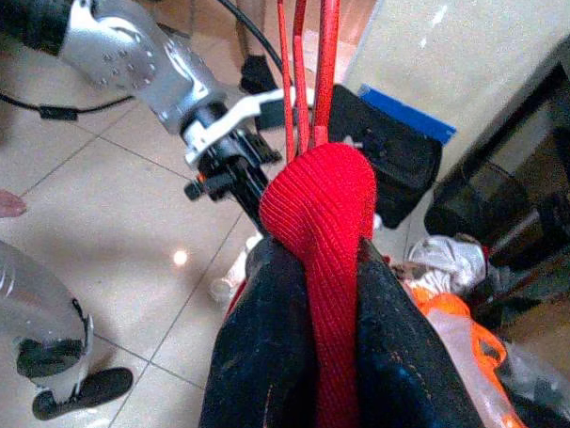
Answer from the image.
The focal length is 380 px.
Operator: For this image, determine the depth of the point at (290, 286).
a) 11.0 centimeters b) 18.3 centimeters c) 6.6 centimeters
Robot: c) 6.6 centimeters
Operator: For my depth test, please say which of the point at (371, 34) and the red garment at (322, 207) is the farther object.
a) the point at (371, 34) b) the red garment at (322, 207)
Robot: a) the point at (371, 34)
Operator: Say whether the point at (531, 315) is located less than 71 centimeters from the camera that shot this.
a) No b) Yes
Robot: a) No
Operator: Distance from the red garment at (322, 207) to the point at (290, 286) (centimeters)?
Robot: 1.6 centimeters
